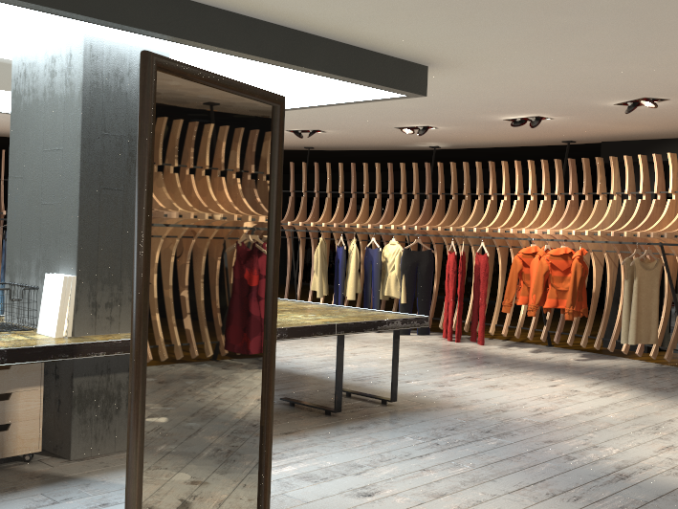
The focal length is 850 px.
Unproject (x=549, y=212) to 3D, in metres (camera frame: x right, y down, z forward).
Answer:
(2.87, -0.57, 11.83)

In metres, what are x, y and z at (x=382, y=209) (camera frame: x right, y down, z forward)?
(1.07, -1.11, 20.88)

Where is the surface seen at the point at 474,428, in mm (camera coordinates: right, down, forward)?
(1009, 1296, 6430)

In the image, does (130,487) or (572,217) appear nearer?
(130,487)

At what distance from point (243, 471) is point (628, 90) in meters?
6.06

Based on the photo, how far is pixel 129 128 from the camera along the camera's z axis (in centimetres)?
518

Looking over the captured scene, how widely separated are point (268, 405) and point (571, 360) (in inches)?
317

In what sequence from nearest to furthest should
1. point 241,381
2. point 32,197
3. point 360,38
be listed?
point 241,381, point 32,197, point 360,38

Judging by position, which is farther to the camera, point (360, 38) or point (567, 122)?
point (567, 122)

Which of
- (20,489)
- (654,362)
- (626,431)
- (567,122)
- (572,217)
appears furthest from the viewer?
(572,217)

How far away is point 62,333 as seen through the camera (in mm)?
4900

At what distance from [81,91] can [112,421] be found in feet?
6.64

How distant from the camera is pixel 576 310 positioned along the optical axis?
10382mm

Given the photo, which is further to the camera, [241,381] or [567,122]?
[567,122]

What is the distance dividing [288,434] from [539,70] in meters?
3.50

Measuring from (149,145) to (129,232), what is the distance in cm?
306

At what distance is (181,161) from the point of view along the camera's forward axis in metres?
2.43

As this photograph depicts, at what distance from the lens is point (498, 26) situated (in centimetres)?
550

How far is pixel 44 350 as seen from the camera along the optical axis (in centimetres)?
448

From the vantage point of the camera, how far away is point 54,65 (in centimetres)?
514

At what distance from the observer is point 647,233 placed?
32.3 ft

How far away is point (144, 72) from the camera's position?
2.25 meters

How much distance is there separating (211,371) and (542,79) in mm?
5446
